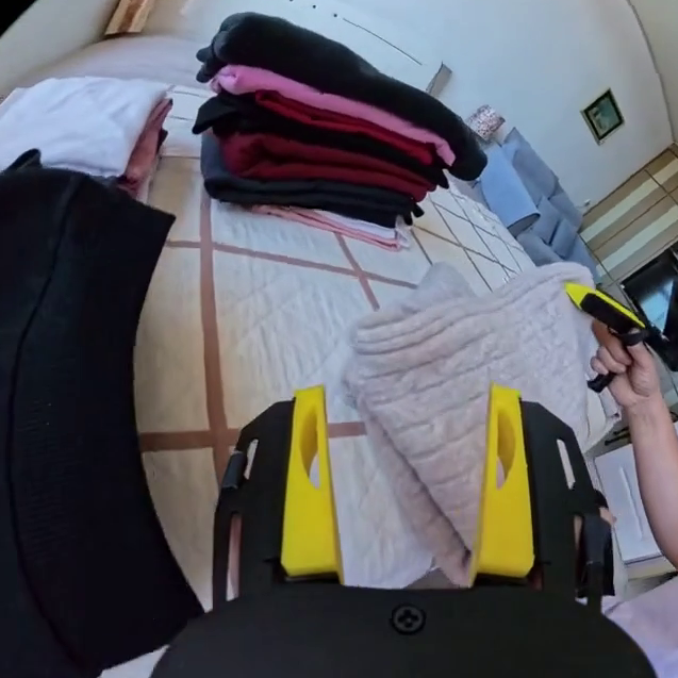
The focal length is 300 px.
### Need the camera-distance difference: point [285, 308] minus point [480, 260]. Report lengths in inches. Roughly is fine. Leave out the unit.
-16

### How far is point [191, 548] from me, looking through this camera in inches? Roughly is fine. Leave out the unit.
6

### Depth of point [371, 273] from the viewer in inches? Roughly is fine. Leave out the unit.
16

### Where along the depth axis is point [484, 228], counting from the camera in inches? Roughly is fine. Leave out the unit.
36

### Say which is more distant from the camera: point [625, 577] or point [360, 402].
point [625, 577]

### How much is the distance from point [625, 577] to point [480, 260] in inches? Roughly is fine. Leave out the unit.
104

